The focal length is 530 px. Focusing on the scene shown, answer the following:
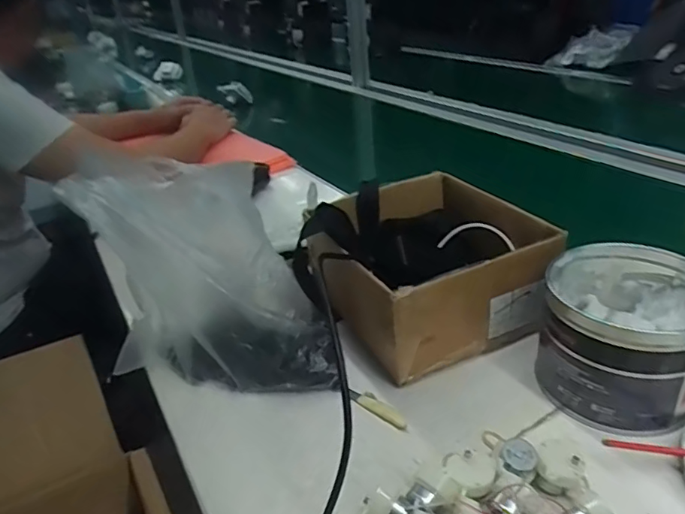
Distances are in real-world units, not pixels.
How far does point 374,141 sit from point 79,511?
1298mm

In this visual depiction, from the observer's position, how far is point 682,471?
14.99 inches

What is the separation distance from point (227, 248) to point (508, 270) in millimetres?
256

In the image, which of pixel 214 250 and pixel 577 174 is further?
pixel 577 174

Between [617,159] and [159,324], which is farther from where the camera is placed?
[617,159]

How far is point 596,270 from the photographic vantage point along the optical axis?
48.8 cm

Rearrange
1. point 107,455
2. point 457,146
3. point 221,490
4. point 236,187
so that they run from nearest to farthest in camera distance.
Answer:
point 221,490, point 236,187, point 107,455, point 457,146

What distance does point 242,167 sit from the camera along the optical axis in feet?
1.620

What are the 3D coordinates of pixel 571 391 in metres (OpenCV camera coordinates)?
(0.189, 0.111, 0.433)

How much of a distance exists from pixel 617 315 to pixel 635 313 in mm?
15

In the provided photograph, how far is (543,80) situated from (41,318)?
6.679 feet

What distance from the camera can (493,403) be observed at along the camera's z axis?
1.477 ft

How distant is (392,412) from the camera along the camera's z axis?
1.486 feet

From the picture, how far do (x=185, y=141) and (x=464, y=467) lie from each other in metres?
1.024

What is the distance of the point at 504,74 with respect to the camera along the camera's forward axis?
2256 mm

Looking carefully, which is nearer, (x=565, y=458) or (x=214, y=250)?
(x=565, y=458)

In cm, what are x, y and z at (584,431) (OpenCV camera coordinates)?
(19.4, 14.0, 42.0)

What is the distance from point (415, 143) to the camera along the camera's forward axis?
1407mm

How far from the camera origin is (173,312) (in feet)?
1.704

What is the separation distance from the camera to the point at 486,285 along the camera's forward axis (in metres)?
0.466

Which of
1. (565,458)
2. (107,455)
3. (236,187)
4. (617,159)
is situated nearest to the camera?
(565,458)

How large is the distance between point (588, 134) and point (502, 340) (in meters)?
0.651

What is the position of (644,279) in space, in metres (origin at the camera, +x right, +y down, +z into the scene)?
(0.271, 0.020, 0.472)
